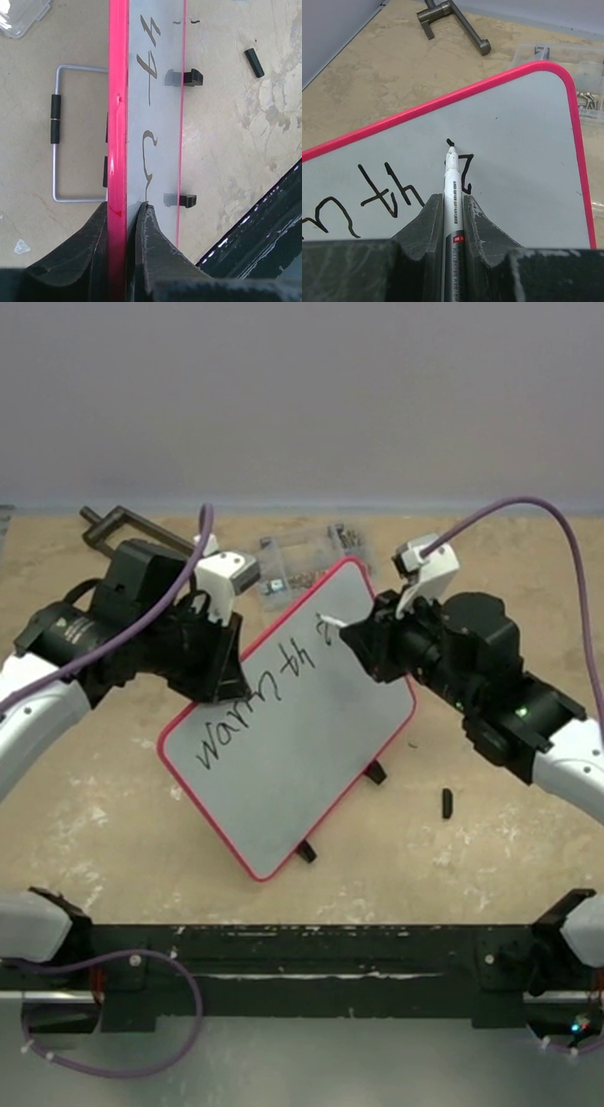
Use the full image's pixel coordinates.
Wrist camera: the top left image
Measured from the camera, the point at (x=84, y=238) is 9.7 cm away.
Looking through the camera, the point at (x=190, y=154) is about 40.1 cm away.
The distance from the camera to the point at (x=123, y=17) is 10.2 cm.
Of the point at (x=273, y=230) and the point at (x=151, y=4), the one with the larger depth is the point at (x=273, y=230).
